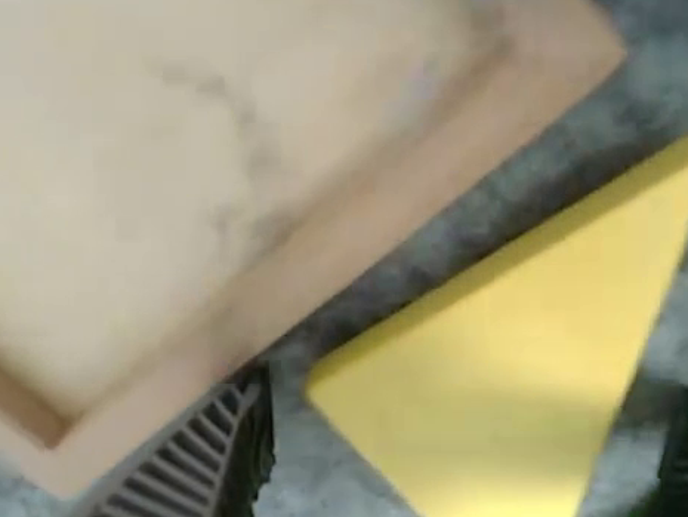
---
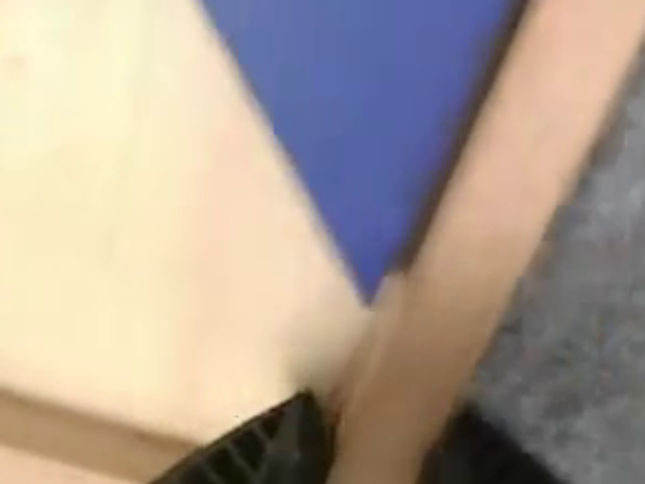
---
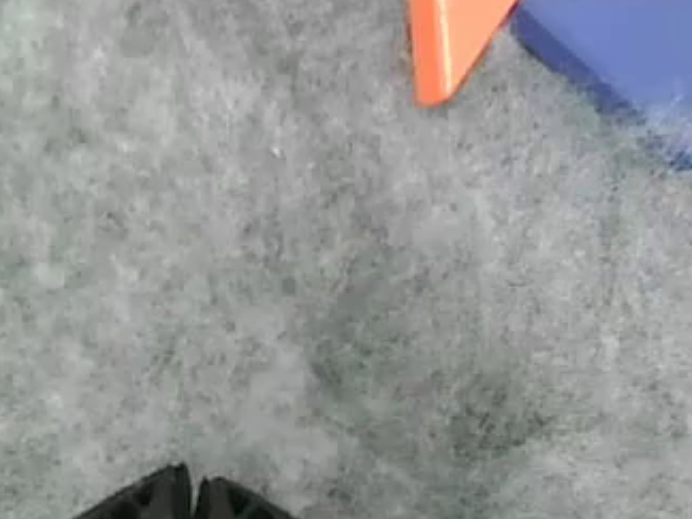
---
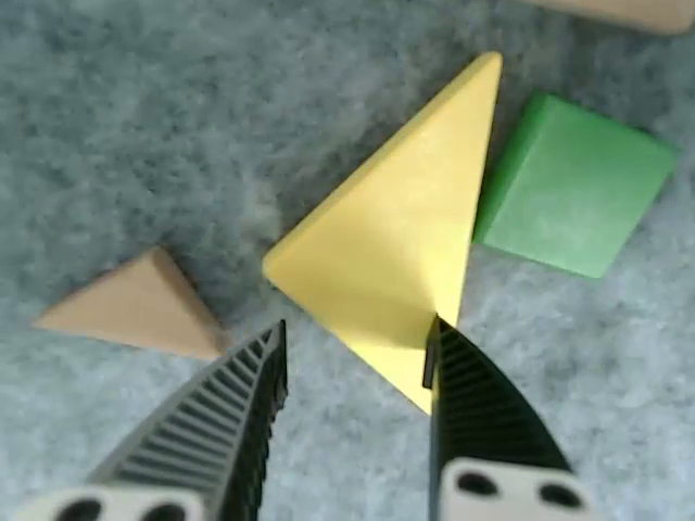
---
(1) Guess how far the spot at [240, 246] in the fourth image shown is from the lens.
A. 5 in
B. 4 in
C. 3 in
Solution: A
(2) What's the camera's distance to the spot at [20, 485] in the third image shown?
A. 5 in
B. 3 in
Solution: A
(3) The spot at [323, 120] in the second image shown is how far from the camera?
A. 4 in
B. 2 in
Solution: A
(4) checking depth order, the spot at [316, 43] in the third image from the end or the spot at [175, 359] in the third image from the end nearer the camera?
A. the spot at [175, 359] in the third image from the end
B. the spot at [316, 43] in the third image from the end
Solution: B
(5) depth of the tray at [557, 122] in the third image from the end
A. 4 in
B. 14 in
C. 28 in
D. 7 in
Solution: A
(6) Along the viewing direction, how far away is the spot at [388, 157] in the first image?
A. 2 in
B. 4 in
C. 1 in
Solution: B
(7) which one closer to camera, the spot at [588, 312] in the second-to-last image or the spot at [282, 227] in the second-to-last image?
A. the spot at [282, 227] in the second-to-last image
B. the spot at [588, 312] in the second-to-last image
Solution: A
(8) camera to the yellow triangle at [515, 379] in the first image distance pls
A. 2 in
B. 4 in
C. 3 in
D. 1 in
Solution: B
